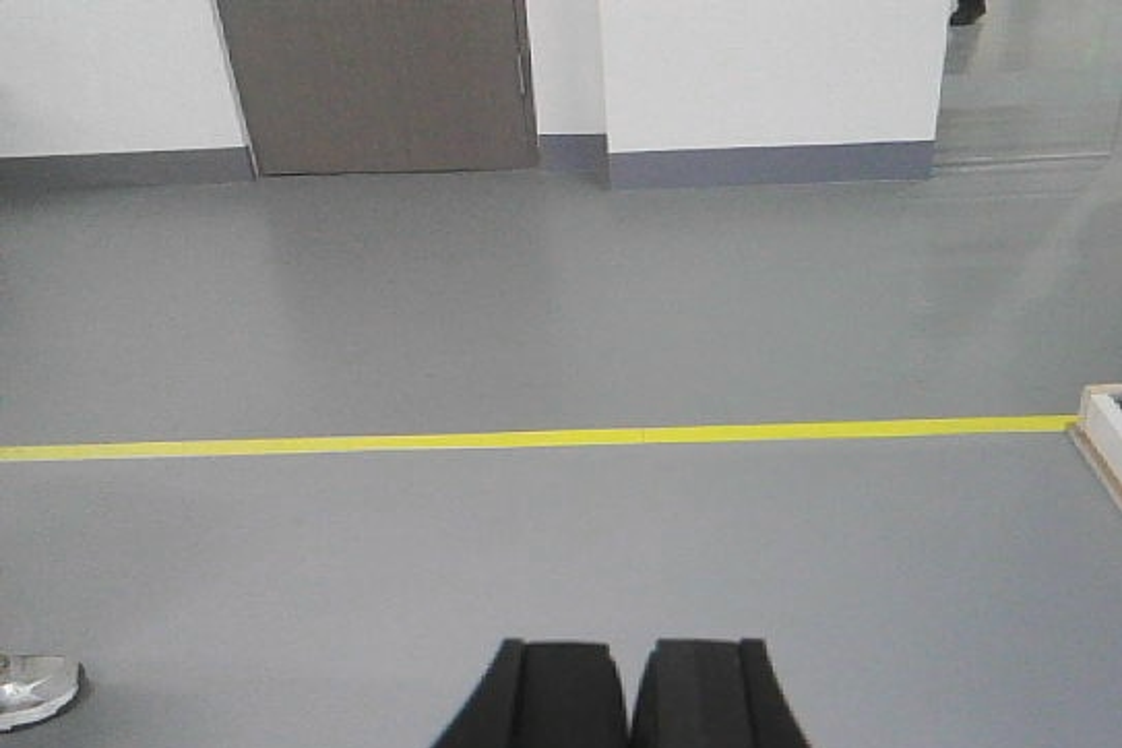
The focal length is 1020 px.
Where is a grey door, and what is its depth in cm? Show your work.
Pixel: (379, 83)
Edge pixels: (236, 87), (532, 87)
Apparent span = 532 - 236 = 296 px
Real span ≈ 92.4 cm
Distance = focal length · real span / apparent span = 1020 · 92.4 / 296 = 318.4 cm
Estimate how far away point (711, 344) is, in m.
2.170
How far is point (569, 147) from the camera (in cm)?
324.2
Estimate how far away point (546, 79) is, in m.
3.160
